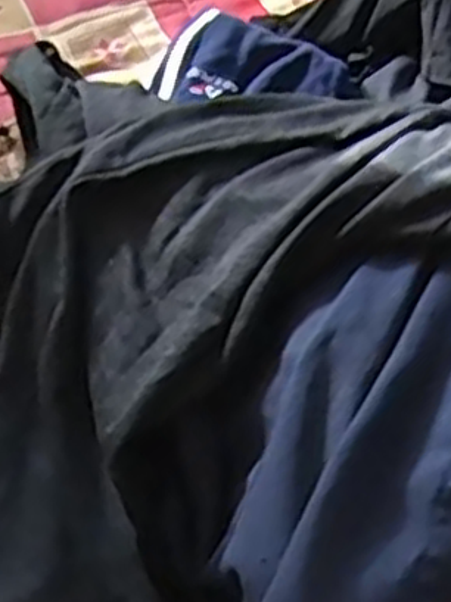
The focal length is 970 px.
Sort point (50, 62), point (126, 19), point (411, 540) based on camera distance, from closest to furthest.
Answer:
point (411, 540), point (50, 62), point (126, 19)

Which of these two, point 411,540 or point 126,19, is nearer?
point 411,540

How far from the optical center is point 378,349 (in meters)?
0.510

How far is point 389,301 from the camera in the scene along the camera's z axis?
0.521 meters

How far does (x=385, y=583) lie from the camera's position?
0.465 meters

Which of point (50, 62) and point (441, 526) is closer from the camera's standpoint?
point (441, 526)

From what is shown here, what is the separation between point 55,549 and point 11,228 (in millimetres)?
212

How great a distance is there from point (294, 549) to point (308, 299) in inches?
6.01

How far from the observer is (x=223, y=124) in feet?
2.172

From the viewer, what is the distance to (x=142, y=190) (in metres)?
0.638

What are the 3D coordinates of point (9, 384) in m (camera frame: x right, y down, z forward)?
(-0.131, 0.051, 0.615)

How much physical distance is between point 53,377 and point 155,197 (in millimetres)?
132

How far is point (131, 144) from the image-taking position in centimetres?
64.9

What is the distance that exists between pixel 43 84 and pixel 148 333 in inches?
9.52

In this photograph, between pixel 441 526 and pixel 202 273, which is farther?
pixel 202 273

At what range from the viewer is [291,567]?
1.545 ft

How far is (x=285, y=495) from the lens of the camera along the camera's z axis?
50.1cm

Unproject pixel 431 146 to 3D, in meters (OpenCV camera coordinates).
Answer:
(0.127, -0.096, 0.589)

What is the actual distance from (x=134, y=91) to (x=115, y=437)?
0.291 meters

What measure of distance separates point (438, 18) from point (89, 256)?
1.118ft

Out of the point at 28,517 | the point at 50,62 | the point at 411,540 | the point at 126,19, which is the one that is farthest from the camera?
the point at 126,19

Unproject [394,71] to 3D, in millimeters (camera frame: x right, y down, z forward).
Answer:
(136, -186, 771)

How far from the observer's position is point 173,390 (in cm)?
55.5
